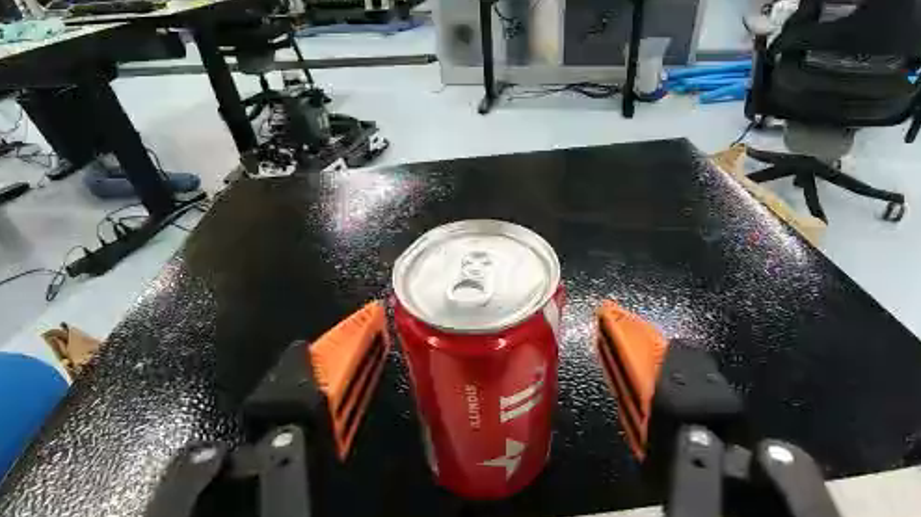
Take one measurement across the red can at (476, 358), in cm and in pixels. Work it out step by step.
True size: about 5.0 cm
Endpoints: (406, 358), (557, 358)
Size in pixels = 557 - 406 = 151 px
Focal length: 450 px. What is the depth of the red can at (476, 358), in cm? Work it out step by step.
Depth = focal length * true size / size in pixels = 450 * 5.0 / 151 = 14.9 cm
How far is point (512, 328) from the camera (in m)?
0.129
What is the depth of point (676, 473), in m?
0.111
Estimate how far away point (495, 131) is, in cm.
258.6
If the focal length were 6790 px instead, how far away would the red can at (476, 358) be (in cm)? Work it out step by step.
Depth = focal length * true size / size in pixels = 6790 * 5.0 / 151 = 224.8 cm
